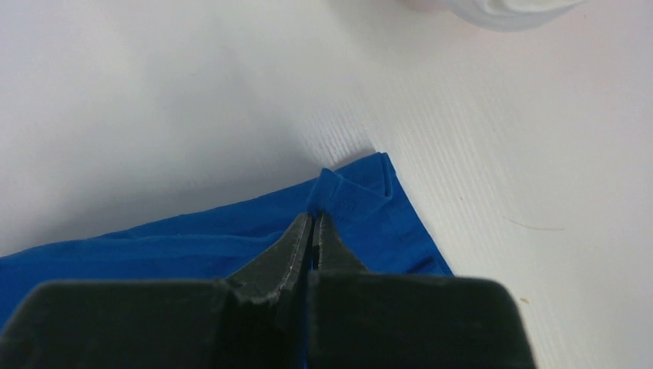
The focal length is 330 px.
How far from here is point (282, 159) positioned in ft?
0.740

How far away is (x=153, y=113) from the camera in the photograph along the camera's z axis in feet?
0.708

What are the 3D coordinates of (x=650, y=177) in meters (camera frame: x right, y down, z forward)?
(0.248, -0.004, 0.249)

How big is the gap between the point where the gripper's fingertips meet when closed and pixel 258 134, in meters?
0.097

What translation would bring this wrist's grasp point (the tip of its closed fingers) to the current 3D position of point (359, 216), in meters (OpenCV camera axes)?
(0.031, 0.005, 0.071)

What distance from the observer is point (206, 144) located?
221mm

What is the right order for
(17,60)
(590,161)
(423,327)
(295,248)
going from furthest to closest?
(590,161) → (17,60) → (295,248) → (423,327)

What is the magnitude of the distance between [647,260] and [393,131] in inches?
9.02

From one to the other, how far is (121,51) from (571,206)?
0.335 m

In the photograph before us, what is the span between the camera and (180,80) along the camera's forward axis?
0.215 metres

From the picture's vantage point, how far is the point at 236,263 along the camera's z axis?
22.3 cm

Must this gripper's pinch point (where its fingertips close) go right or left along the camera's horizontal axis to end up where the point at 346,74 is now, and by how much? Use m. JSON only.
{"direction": "right", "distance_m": 0.022}

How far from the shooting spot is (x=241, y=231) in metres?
0.219

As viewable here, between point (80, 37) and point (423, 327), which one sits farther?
point (80, 37)

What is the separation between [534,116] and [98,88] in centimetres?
29.9

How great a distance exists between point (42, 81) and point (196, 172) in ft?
0.364

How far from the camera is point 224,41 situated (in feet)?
0.702

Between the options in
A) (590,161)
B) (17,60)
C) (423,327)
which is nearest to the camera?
(423,327)

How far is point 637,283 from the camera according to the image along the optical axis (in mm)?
258

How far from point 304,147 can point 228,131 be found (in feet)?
0.171

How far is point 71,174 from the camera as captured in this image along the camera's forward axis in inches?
8.51

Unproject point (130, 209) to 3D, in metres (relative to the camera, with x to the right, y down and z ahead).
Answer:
(-0.130, 0.018, 0.222)

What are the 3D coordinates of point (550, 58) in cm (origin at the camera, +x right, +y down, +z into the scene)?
(16.2, -8.9, 23.2)

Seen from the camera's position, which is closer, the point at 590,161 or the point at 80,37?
the point at 80,37

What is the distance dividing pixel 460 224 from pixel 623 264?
5.49 inches

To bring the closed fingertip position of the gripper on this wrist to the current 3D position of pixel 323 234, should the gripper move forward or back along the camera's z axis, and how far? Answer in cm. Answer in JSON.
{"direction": "back", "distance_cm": 3.6}

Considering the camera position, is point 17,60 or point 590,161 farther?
point 590,161
